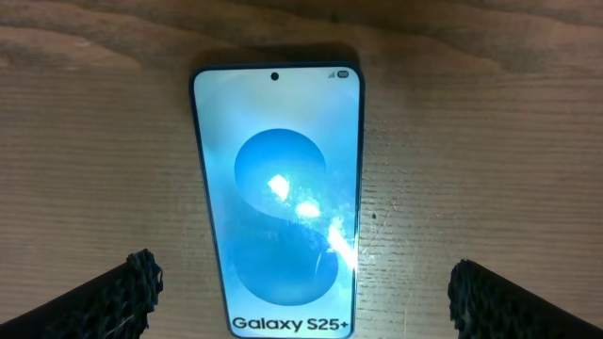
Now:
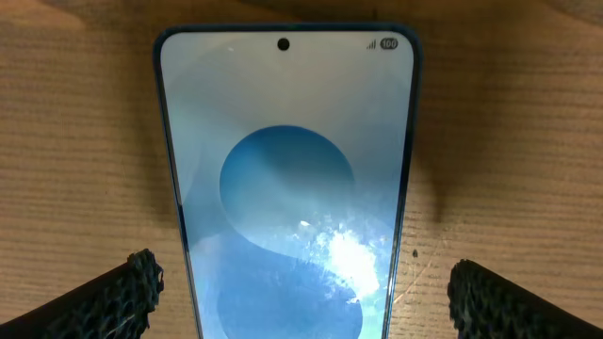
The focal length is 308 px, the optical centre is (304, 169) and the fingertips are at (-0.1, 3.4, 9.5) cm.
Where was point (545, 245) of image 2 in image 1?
[465, 207]
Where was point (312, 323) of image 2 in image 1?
[302, 268]
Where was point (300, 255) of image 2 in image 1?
[291, 218]
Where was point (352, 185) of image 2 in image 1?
[325, 168]
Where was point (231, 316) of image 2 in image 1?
[244, 266]
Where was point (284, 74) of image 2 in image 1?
[275, 95]
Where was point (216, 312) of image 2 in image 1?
[233, 263]
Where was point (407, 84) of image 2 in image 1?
[356, 99]
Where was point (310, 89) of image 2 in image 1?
[293, 104]
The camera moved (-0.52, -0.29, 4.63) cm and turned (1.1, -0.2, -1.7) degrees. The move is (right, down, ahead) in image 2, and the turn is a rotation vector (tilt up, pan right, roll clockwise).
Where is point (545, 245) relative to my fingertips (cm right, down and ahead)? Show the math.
Match in image 1: (465, 207)
Lens distortion: small
With the camera's turn undone = (465, 207) rotated by (-1.1, 0.2, 1.7) degrees = (466, 218)
Parallax in x = 466 - 545 = -79 px
Pixels from centre = 466 - 304 = 162 px
Depth = (focal length · move right - pixels from centre · move ahead) / parallax = (308 · (-0.52) - 162 · 4.63) / (-79) = (-160.16 - 750.06) / (-79) = -910.22 / (-79) = 11.5 cm
Right of the camera ≈ 9.2 cm
Down from the camera ≈ 2.9 cm
From the fingertips = (right, down, depth) - fingertips = (9.2, 2.9, 11.5) - (-0.1, 3.4, 9.5) = (9.3, -0.5, 2.0) cm
Between the fingers? no
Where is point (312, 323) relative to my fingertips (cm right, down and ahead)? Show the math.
Match in image 1: (302, 268)
Lens distortion: small
With the camera's turn undone = (302, 268) rotated by (-1.1, 0.2, 1.7) degrees = (300, 274)
Parallax in y = 274 - 323 = -49 px
Pixels from centre = 274 - 169 = 105 px
Depth = (focal length · move down - pixels from centre · move ahead) / parallax = (308 · (-0.29) - 105 · 4.63) / (-49) = (-89.32 - 486.15) / (-49) = -575.47 / (-49) = 11.7 cm
Right of the camera = (x - centre x) · depth / focal length = (312 - 304) · 11.7 / 308 = 0.3 cm
Down from the camera = (y - centre y) · depth / focal length = (323 - 169) · 11.7 / 308 = 5.8 cm
From the fingertips = (right, down, depth) - fingertips = (0.3, 5.8, 11.7) - (-0.1, 3.4, 9.5) = (0.4, 2.4, 2.2) cm
Between the fingers? no
